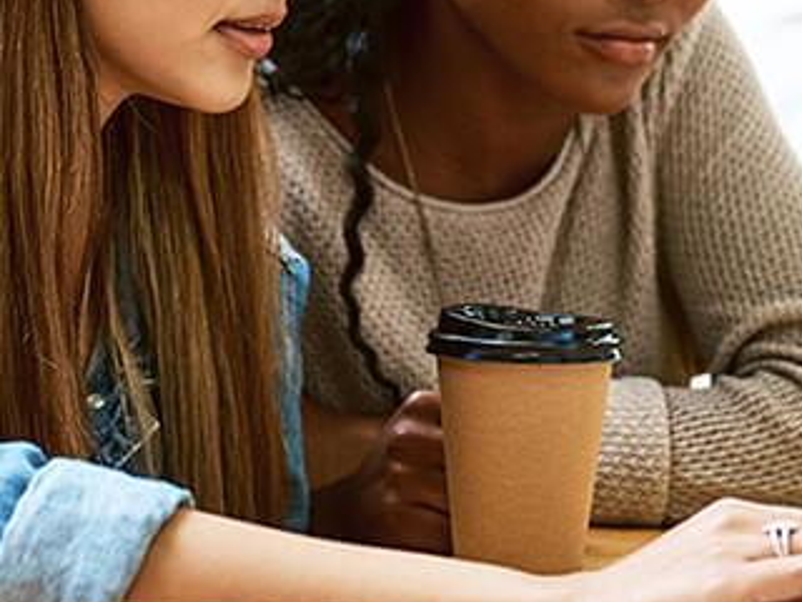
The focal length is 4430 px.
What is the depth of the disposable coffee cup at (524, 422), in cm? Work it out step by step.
Edge pixels: (523, 308), (523, 570)
True span ≈ 12.0 cm
Span in the image = 570 - 308 = 262 px
Distance from the camera = focal length × true span / span in the image = 4430 × 12.0 / 262 = 202.9 cm
